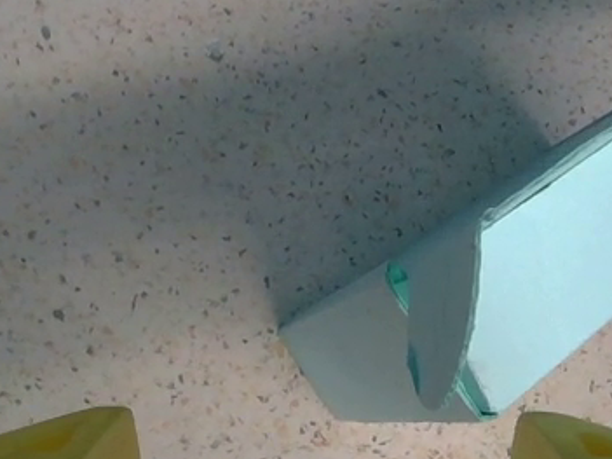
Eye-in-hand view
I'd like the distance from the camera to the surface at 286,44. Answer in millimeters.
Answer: It's roughly 281 mm from the lens.
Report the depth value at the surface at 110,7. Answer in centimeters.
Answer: 26 cm, roughly.
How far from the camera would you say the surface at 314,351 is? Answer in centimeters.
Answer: 23 cm, roughly.
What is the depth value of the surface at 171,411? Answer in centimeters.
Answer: About 23 cm from the camera.
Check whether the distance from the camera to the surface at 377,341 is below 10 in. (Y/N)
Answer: Y
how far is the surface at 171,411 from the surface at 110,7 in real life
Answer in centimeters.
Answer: Approximately 15 cm.
